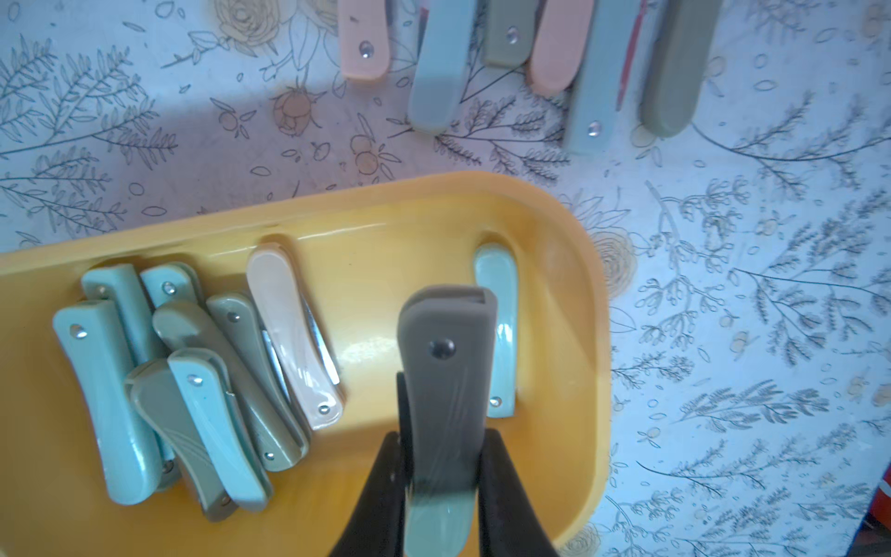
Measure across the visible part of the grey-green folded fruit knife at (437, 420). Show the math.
Real span ~ 2.2 cm
Opposite edges: (401, 419), (485, 422)
Apparent span = sqrt((485 - 401)**2 + (422 - 419)**2) = 84 px
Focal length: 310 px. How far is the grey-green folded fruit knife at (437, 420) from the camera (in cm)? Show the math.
Depth = focal length * real span / apparent span = 310 * 2.2 / 84 = 8.1 cm
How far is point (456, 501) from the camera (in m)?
0.09
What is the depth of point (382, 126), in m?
0.15
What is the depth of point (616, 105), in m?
0.14
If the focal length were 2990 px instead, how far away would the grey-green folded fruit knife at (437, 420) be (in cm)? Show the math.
Depth = focal length * real span / apparent span = 2990 * 2.2 / 84 = 78.3 cm
